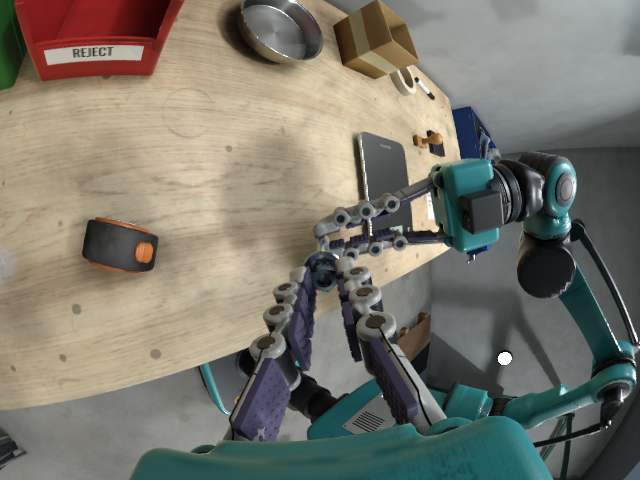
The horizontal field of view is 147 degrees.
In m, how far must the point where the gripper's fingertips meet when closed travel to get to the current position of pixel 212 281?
0.168

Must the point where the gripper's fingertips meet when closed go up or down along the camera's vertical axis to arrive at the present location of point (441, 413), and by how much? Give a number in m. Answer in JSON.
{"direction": "down", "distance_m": 0.016}

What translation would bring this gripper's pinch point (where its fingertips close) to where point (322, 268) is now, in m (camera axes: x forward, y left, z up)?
(0.009, 0.001, 0.012)

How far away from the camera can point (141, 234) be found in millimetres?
158

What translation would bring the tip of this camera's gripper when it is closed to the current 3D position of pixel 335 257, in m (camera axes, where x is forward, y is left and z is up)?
(0.023, -0.008, 0.018)

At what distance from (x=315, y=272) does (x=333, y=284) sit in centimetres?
1.4

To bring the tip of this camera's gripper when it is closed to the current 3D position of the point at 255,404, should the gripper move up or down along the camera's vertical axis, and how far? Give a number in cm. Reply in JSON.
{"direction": "down", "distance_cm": 2.0}

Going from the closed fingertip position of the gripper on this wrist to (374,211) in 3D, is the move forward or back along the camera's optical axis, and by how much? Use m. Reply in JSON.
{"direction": "forward", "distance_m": 0.074}

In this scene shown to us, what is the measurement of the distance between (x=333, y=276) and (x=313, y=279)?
0.042ft

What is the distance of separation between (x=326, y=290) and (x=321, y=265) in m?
0.017

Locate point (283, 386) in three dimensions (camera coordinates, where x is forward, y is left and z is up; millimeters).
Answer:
(84, 14, -56)

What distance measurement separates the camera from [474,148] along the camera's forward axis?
101.3 cm

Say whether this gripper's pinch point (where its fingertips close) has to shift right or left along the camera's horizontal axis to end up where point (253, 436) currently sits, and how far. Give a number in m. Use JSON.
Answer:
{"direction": "left", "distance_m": 0.023}

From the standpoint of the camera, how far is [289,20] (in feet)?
1.001

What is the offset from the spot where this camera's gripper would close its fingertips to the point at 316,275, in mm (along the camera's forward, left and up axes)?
(10, 5, 8)

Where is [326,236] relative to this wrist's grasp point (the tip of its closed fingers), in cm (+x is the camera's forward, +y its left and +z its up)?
(8.9, -0.3, 3.4)

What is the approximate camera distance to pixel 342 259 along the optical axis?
0.504 ft

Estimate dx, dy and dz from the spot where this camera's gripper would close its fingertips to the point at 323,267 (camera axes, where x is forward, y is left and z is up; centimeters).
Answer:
(1.0, 0.1, 1.3)

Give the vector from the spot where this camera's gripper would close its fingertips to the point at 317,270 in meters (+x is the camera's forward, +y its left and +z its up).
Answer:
(0.010, 0.005, 0.011)

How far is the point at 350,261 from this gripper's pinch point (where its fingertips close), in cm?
2.4
